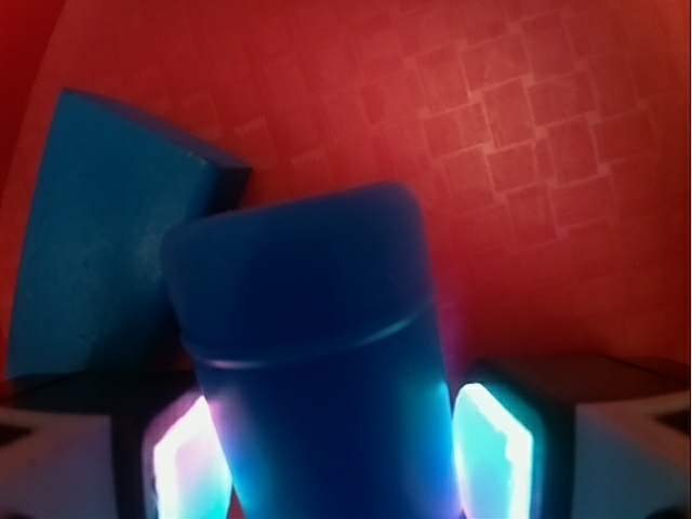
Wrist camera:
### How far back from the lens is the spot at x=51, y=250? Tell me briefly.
74 mm or so.

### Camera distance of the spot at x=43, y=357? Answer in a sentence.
The spot at x=43, y=357 sits about 78 mm away.

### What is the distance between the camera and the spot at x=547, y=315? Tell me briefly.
Somewhere near 78 mm.

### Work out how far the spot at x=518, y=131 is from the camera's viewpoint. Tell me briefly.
Close to 71 mm.

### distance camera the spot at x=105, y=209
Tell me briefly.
About 70 mm from the camera.

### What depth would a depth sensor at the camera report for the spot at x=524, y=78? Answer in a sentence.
It's 69 mm away.

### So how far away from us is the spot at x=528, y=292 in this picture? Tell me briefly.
Roughly 77 mm.

